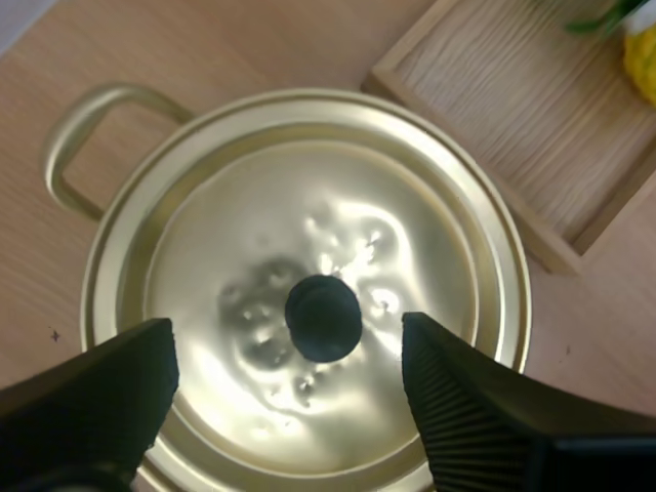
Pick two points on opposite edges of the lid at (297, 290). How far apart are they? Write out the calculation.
Actual size ≈ 16.5 cm
Opposite edges: (85, 290), (528, 290)
Size in pixels = 528 − 85 = 443 px
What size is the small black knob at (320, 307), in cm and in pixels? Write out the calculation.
Actual size ≈ 2.9 cm
Opposite edges: (310, 276), (337, 359)
Size in pixels = √((337 − 310)² + (359 − 276)²) = 87 px
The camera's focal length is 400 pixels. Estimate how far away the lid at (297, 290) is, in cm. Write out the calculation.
Distance from the camera = focal length × actual size / size in pixels = 400 × 16.5 / 443 = 14.9 cm
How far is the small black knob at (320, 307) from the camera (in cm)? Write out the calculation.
Distance from the camera = focal length × actual size / size in pixels = 400 × 2.9 / 87 = 13.3 cm
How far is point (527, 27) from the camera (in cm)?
22.7
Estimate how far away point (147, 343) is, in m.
0.103
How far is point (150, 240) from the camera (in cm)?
14.1
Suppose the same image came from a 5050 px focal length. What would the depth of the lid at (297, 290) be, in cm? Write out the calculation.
Distance from the camera = focal length × actual size / size in pixels = 5050 × 16.5 / 443 = 188.1 cm
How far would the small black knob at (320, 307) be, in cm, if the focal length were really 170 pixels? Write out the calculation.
Distance from the camera = focal length × actual size / size in pixels = 170 × 2.9 / 87 = 5.7 cm
